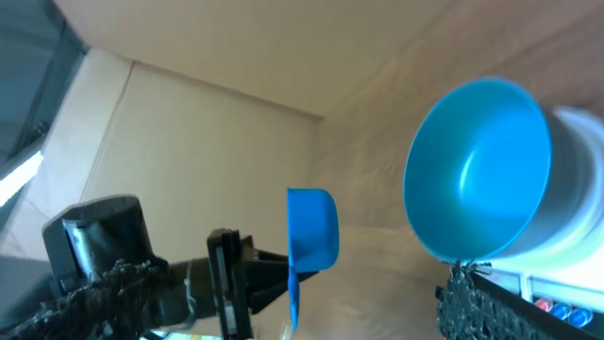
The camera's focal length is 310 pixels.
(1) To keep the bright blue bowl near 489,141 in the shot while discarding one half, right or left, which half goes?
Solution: left
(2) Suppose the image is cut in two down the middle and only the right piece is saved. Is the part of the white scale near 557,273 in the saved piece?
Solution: yes
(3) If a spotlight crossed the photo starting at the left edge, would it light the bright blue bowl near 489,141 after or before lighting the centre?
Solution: after
